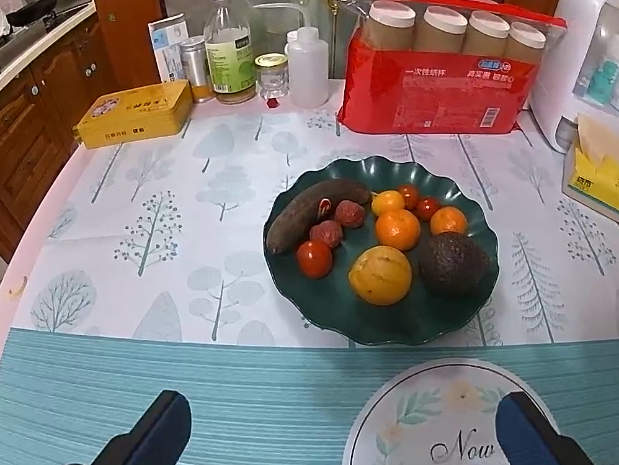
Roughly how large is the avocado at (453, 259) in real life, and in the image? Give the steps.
Real size ≈ 6.0 cm
Edges: (452, 233), (456, 297)
Apparent size = √((456 - 452)² + (297 - 233)²) = 64 px
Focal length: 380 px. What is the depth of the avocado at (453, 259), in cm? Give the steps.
Distance = focal length × real size / apparent size = 380 × 6.0 / 64 = 35.6 cm
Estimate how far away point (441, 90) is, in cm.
44.6
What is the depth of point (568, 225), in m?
0.439
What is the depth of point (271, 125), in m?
0.524
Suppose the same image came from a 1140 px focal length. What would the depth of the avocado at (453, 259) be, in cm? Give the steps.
Distance = focal length × real size / apparent size = 1140 × 6.0 / 64 = 106.9 cm
